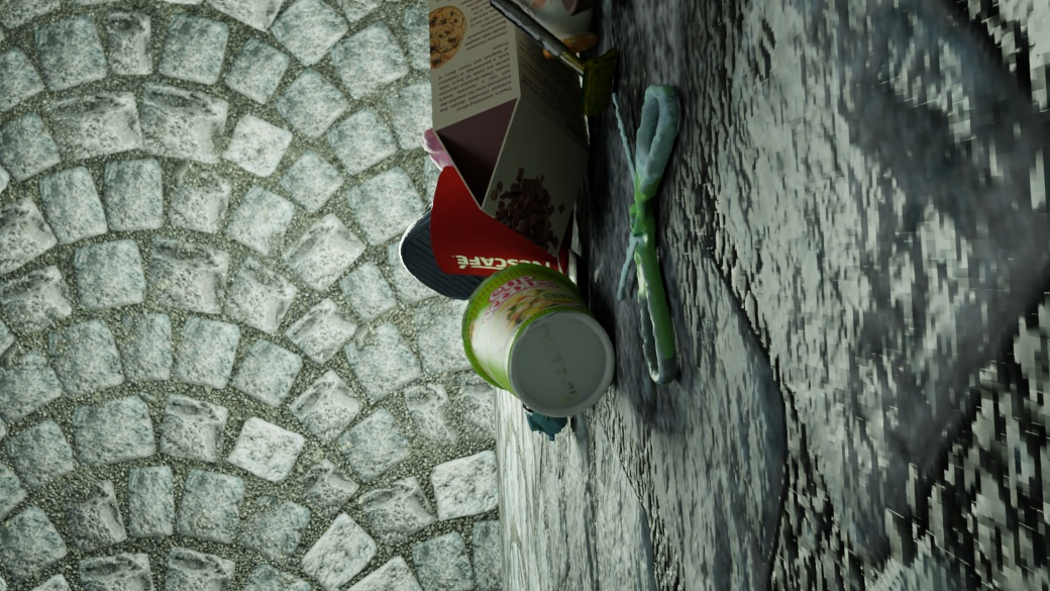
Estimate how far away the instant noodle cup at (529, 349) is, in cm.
63.8
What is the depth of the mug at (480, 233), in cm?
73.8
